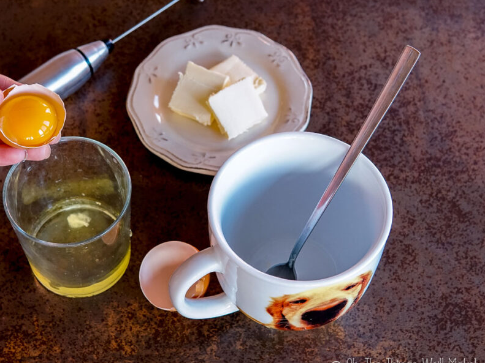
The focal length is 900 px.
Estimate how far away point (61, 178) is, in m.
0.603
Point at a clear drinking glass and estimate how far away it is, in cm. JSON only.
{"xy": [72, 215], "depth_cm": 60.5}
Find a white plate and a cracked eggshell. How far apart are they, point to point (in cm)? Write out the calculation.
White plate: at (208, 53), depth ~ 67.8 cm
Cracked eggshell: at (34, 92), depth ~ 56.8 cm
Gap across the image ~ 12.2 cm
Depth gap = 67.8 - 56.8 = 11.0 cm
Total distance = sqrt(gap across the image**2 + depth gap**2) = sqrt(12.2**2 + 11.0**2) = 16.4 cm
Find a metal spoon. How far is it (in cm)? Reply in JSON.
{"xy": [351, 154], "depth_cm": 49.4}
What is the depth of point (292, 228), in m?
0.567
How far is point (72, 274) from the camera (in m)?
0.561
